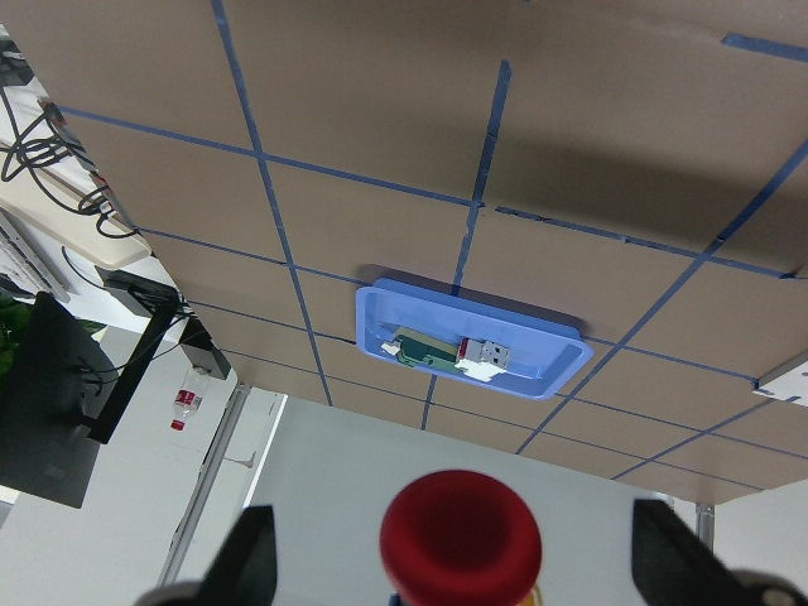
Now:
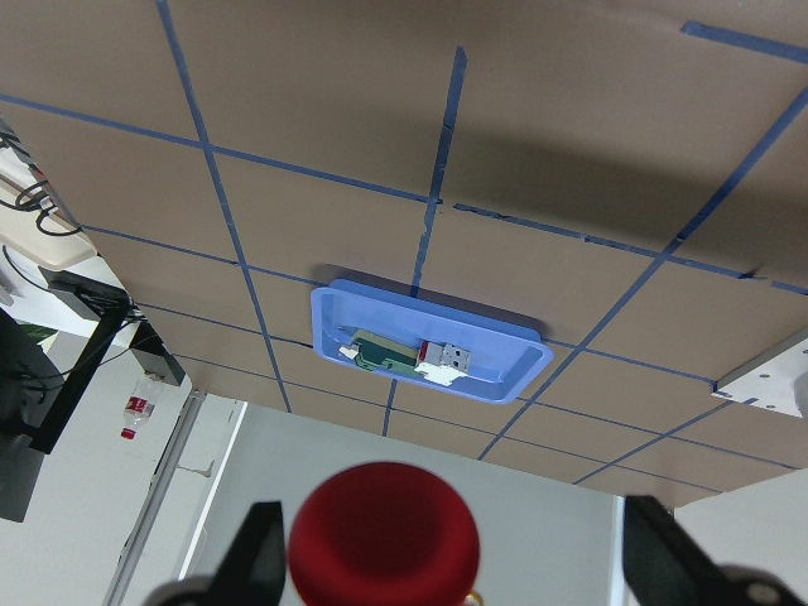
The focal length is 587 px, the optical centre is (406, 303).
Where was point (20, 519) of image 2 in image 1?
[78, 505]
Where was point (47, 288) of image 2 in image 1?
[102, 286]
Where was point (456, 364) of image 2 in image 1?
[495, 360]
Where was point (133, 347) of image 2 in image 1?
[182, 343]
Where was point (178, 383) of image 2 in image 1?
[224, 376]
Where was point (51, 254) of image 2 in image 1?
[107, 254]
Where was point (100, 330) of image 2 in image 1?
[152, 326]
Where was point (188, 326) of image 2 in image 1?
[236, 323]
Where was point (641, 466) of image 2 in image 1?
[681, 462]
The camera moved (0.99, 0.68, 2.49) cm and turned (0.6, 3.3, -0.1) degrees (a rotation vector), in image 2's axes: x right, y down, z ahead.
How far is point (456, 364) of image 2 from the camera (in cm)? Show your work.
Same point in image 1: (495, 360)
Lens distortion: small
With the camera's turn undone = (495, 360) rotated by (-0.6, -3.3, 0.1) degrees = (461, 366)
Shift in x = 461 − 456 = 5 px, too small to triangulate
Depth by eye ≈ 88.4 cm
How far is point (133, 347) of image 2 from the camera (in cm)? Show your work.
Same point in image 1: (182, 343)
Lens distortion: small
With the camera's turn undone = (182, 343) rotated by (-0.6, -3.3, 0.1) degrees = (142, 350)
Shift in x = 142 − 133 = 9 px, too small to triangulate
Depth by eye ≈ 131.4 cm
